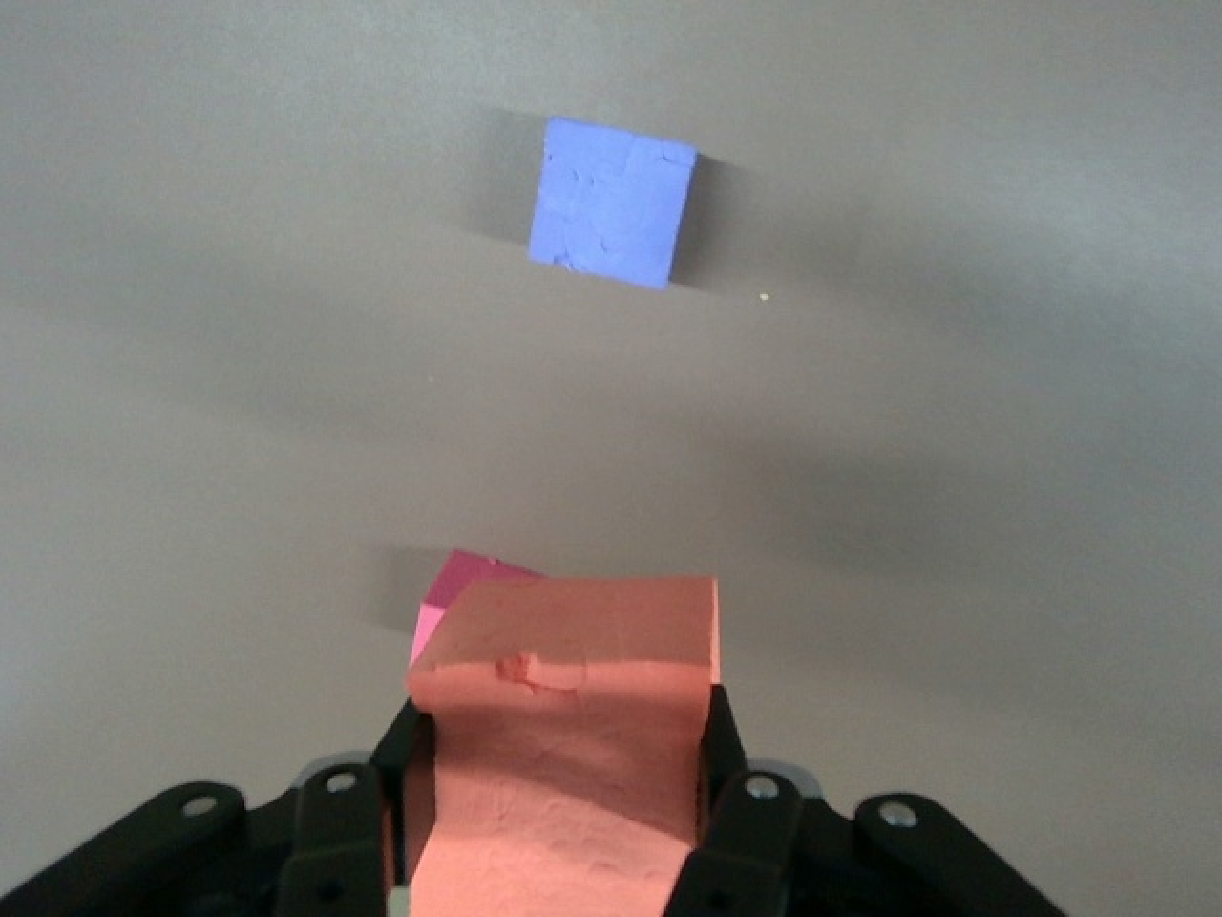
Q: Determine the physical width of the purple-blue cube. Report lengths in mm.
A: Somewhere near 60 millimeters.
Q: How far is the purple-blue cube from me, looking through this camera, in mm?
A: About 305 millimeters.
